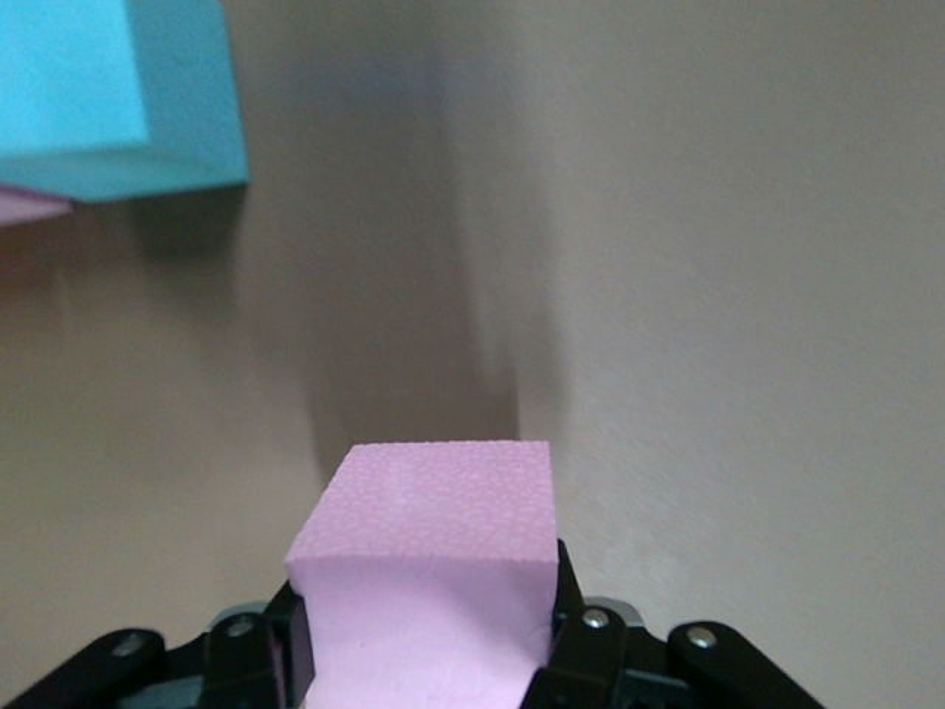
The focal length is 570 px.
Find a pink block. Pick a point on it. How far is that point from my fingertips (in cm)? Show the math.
Where the fingertips would meet: at (438, 565), depth ~ 16.4 cm
Pink block: at (421, 562), depth ~ 12.2 cm
Forward = object depth - fingertip depth = 12.2 - 16.4 = -4.2 cm
Right of the fingertips ~ -0.1 cm
Down from the fingertips ~ -1.6 cm
Straight-line distance = sqrt(forward**2 + right**2 + down**2) = sqrt((-4.2)**2 + (-0.1)**2 + (-1.6)**2) = 4.5 cm
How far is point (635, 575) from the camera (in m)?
0.214
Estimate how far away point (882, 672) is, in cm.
21.4
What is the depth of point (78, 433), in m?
0.216
